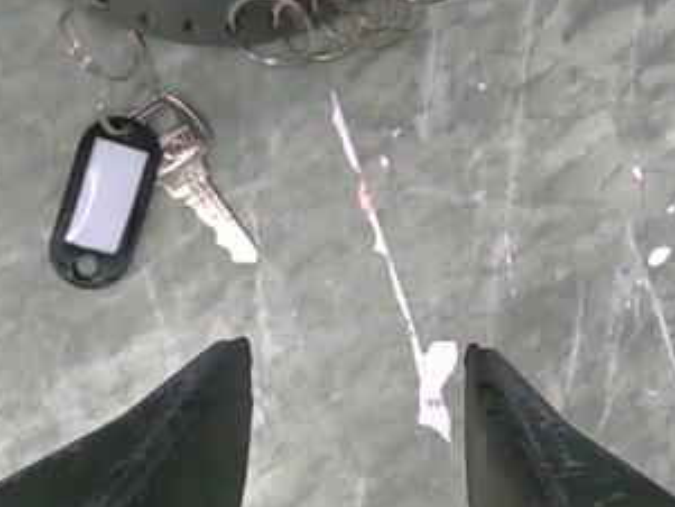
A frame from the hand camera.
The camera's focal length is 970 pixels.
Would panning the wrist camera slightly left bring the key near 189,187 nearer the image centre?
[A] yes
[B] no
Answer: A
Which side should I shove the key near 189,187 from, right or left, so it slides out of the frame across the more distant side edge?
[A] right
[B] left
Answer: B
